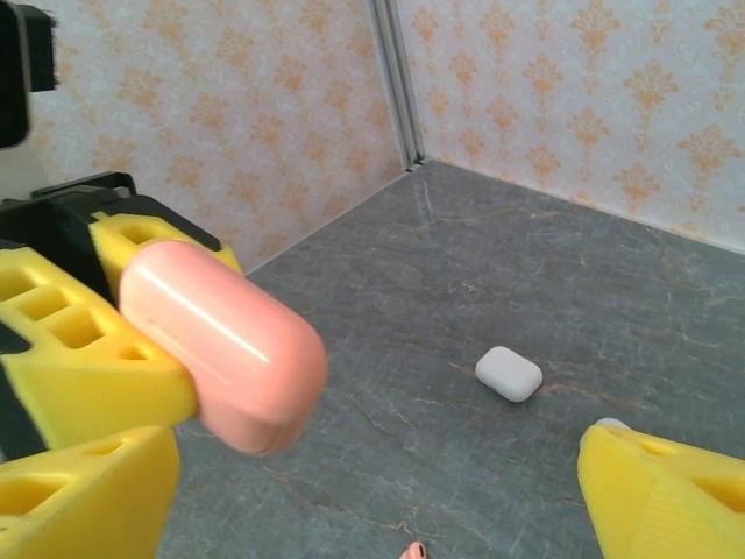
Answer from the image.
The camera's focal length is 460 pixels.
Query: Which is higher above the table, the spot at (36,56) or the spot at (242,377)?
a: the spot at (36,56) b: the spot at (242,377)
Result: a
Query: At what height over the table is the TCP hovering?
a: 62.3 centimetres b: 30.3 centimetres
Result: b
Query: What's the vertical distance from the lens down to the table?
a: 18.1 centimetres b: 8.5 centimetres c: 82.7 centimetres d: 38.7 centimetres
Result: d
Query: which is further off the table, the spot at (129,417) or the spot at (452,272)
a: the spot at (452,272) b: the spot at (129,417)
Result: b
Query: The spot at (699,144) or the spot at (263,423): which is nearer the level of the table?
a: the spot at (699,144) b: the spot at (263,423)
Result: a
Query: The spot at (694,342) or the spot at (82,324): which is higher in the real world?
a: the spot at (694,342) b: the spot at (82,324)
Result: b
